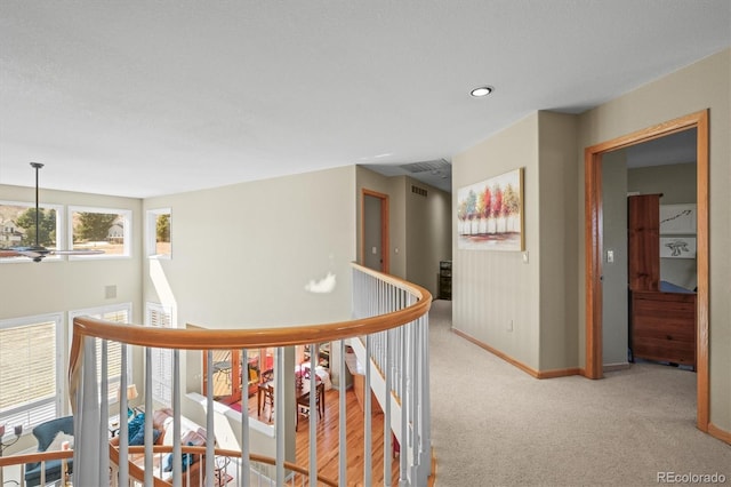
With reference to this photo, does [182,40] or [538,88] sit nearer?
[182,40]

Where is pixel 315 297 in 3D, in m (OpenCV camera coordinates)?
(-0.82, 0.90, 5.55)

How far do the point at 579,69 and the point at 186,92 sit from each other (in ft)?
9.34

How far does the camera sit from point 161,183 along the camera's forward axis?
6391 mm

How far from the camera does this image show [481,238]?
3920 millimetres

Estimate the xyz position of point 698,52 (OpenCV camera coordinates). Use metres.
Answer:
(2.09, -1.20, 2.11)

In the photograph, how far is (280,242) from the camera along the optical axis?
5.96m

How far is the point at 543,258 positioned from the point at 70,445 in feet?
25.2

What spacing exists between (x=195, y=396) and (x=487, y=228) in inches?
272

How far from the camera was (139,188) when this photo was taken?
22.4 feet

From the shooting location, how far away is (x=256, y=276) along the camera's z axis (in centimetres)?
630

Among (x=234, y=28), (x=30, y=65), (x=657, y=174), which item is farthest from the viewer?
(x=657, y=174)

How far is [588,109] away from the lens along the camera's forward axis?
9.90ft

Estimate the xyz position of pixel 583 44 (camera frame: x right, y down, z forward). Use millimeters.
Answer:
(1290, -1182, 1994)

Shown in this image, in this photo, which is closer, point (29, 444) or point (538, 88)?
point (538, 88)

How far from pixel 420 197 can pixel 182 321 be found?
19.6 ft

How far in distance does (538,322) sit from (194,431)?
6172mm

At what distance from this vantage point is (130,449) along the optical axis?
268 centimetres

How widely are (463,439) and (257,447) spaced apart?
508 cm

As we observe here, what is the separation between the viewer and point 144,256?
834 centimetres

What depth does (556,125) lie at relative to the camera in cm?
308

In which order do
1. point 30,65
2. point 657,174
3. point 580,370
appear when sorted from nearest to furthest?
point 30,65
point 580,370
point 657,174

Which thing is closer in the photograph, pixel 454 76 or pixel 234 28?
pixel 234 28
